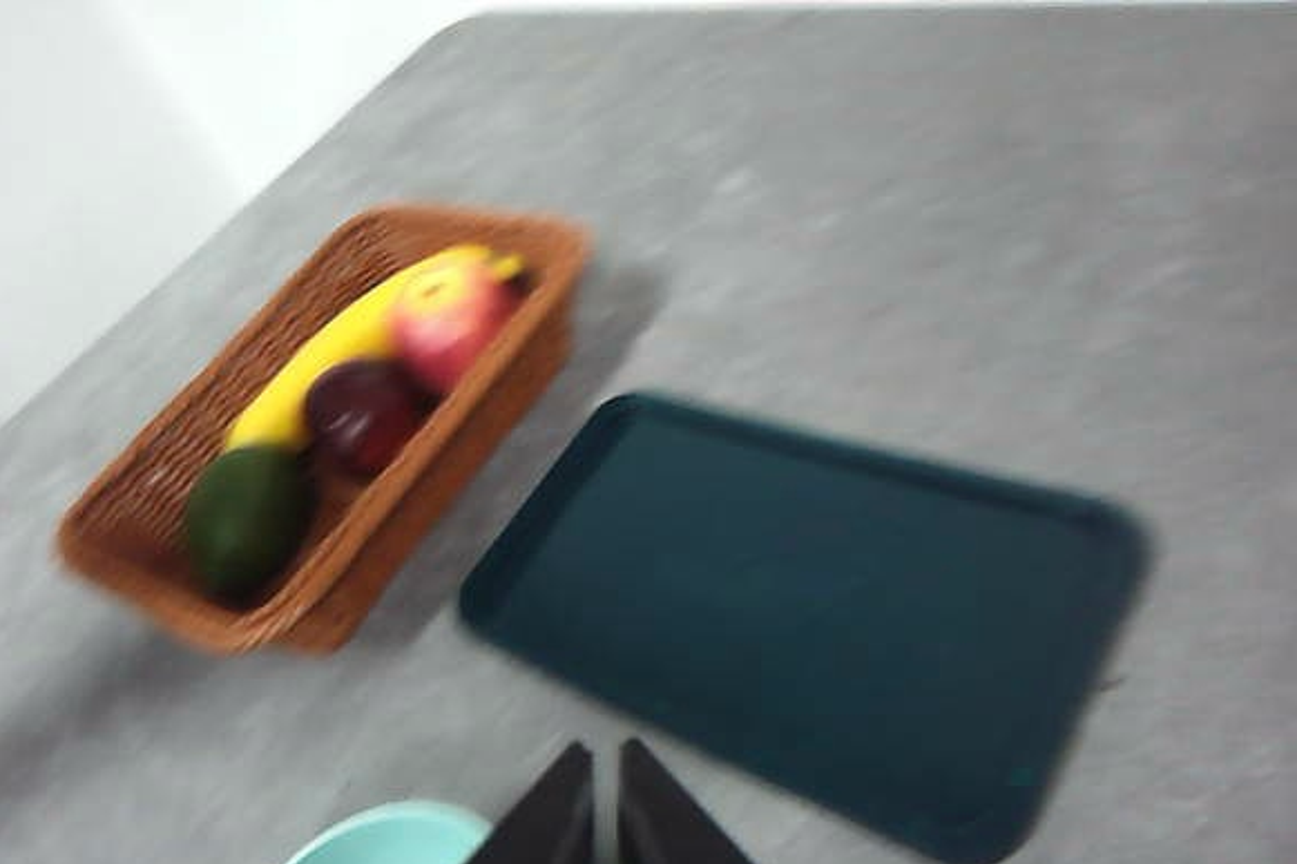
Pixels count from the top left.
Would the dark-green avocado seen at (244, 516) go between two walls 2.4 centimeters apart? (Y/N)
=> N.
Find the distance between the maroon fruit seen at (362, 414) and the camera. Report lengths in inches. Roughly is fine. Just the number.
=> 20
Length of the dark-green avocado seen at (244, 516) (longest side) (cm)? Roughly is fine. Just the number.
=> 8
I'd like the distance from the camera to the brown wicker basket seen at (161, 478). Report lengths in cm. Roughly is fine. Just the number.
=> 57
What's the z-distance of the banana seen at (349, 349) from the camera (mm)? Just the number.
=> 562
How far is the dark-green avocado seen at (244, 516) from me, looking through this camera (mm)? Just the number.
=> 509
